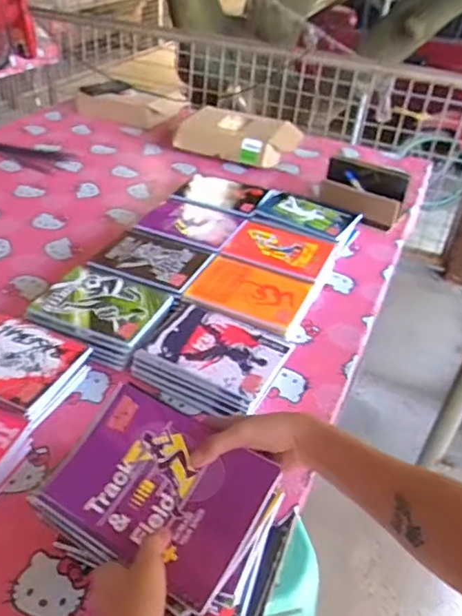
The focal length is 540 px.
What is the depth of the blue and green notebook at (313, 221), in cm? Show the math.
Edges: (259, 203), (354, 232)
Actual size ~ 22.5 cm
Size in pixels = sqrt((354 - 259)**2 + (232 - 203)**2) = 99 px
Depth = focal length * actual size / size in pixels = 540 * 22.5 / 99 = 122.7 cm
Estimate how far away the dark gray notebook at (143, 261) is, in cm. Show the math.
Edges: (89, 263), (211, 253)
Actual size ~ 23.4 cm
Size in pixels = sqrt((211 - 89)**2 + (263 - 253)**2) = 122 px
Depth = focal length * actual size / size in pixels = 540 * 23.4 / 122 = 103.6 cm
